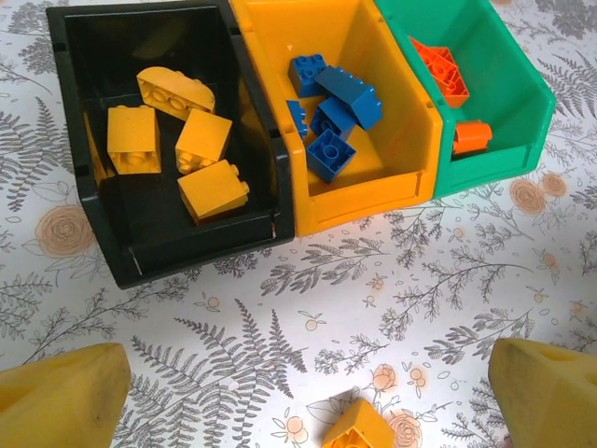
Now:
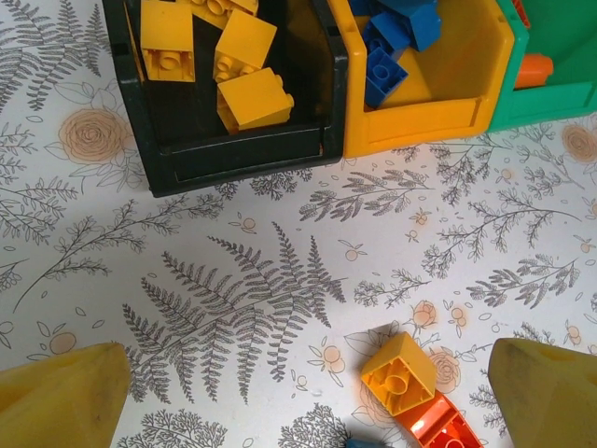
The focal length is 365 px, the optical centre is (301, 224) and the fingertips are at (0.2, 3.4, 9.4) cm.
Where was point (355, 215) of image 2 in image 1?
[314, 285]
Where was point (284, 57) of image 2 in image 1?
[243, 142]
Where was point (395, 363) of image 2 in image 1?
[351, 433]
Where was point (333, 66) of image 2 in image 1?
[275, 164]
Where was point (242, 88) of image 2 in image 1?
[199, 181]
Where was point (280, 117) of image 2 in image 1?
[237, 202]
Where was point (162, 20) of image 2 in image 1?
[127, 125]
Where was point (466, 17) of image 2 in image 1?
[402, 101]
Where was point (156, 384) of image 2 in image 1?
out of view
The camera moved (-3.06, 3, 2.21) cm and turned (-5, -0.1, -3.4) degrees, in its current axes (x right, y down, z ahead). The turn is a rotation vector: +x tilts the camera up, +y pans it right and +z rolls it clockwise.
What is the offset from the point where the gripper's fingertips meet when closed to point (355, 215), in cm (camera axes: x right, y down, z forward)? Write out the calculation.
In image 1: (314, 285)
Lens distortion: small
Corrected for the turn = (314, 285) rotated by (5, 0.1, 3.4) degrees = (312, 253)
Shift in x = 312 - 355 = -43 px
Pixels from centre = 312 - 301 = 11 px
Depth = (focal length × move right - pixels from centre × move ahead) / shift = (365 × (-3.06) - 11 × 2.21) / (-43) = (-1116.9 - 24.31) / (-43) = -1141.21 / (-43) = 26.5 cm
Right of the camera = (x - centre x) × depth / focal length = (355 - 301) × 26.5 / 365 = 3.9 cm
Down from the camera = (y - centre y) × depth / focal length = (215 - 224) × 26.5 / 365 = -0.7 cm
From the fingertips = (right, down, depth) - fingertips = (3.9, -0.7, 26.5) - (0.2, 3.4, 9.4) = (3.7, -4.1, 17.1) cm
Is that point where the fingertips would close? no
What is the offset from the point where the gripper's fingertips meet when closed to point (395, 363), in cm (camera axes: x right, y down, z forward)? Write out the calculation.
In image 1: (351, 433)
Lens distortion: small
Corrected for the turn = (351, 433) rotated by (5, 0.1, 3.4) degrees = (338, 395)
Shift in x = 338 - 395 = -57 px
Pixels from centre = 338 - 301 = 37 px
Depth = (focal length × move right - pixels from centre × move ahead) / shift = (365 × (-3.06) - 37 × 2.21) / (-57) = (-1116.9 - 81.77) / (-57) = -1198.67 / (-57) = 21.0 cm
Right of the camera = (x - centre x) × depth / focal length = (395 - 301) × 21.0 / 365 = 5.4 cm
Down from the camera = (y - centre y) × depth / focal length = (363 - 224) × 21.0 / 365 = 8.0 cm
From the fingertips = (right, down, depth) - fingertips = (5.4, 8.0, 21.0) - (0.2, 3.4, 9.4) = (5.2, 4.6, 11.6) cm
Is that point where the fingertips would close? no
